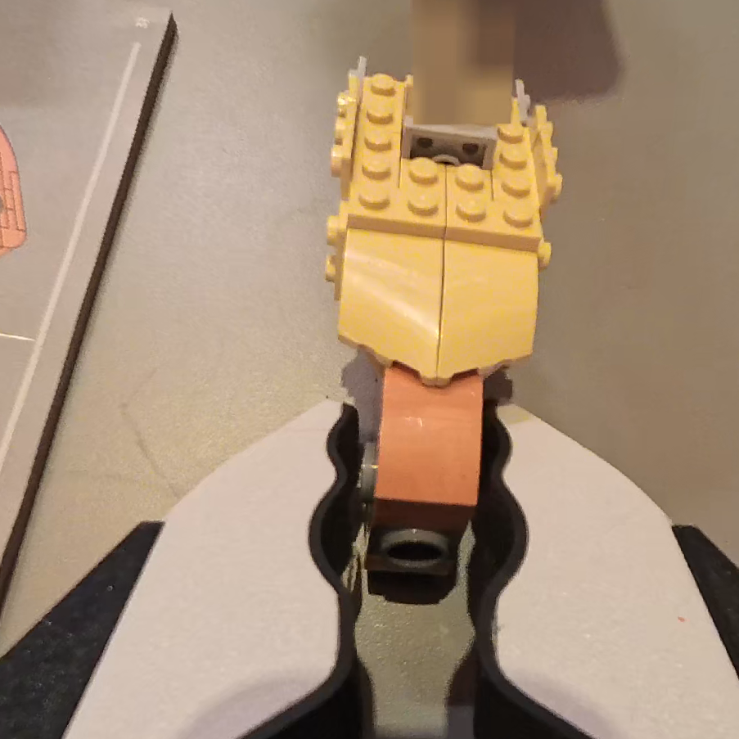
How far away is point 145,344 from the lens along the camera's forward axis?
0.509ft

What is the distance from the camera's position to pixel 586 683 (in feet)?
0.21

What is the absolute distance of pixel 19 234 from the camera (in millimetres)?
161

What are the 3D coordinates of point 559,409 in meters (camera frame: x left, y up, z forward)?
(-0.046, -0.010, 0.154)

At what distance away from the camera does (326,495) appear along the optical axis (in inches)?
3.85

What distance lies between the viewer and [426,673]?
12.9cm

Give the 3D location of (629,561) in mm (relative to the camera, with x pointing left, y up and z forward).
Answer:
(-35, -26, 82)

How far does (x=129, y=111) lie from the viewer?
0.17 meters

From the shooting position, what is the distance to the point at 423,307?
10.7cm

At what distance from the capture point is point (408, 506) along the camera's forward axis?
101mm

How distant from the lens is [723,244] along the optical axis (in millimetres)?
175
